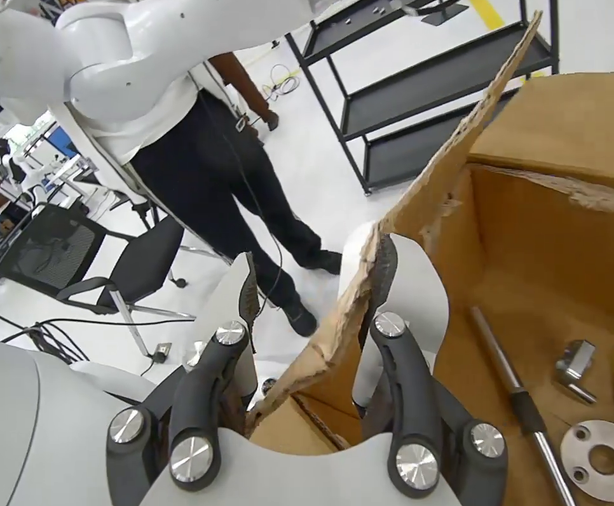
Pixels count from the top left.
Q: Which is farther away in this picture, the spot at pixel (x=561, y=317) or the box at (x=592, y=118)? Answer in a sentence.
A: Of the spot at pixel (x=561, y=317) and the box at (x=592, y=118), the one with the larger depth is the spot at pixel (x=561, y=317).
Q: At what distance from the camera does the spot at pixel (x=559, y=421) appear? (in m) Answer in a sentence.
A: Along the camera's viewing axis, the spot at pixel (x=559, y=421) is 0.24 m out.
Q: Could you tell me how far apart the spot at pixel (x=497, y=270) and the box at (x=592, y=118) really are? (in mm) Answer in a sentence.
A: From the spot at pixel (x=497, y=270) to the box at (x=592, y=118) it is 173 mm.
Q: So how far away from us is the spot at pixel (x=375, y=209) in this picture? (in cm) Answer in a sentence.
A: Along the camera's viewing axis, the spot at pixel (x=375, y=209) is 137 cm out.
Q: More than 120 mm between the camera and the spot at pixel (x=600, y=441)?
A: Yes.
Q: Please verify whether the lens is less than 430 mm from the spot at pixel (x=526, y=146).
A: Yes.
